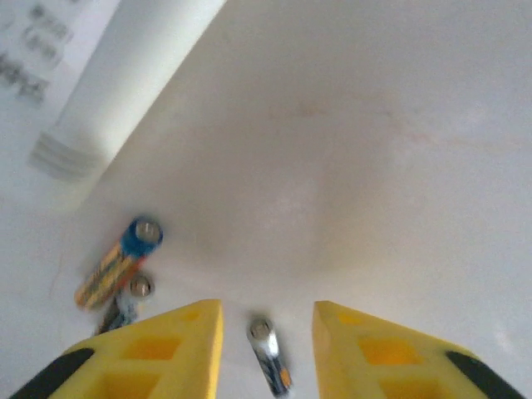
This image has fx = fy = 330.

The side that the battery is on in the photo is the left.
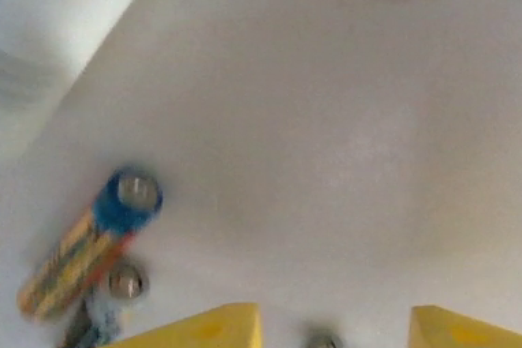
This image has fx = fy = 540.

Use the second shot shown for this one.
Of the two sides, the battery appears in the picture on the left.
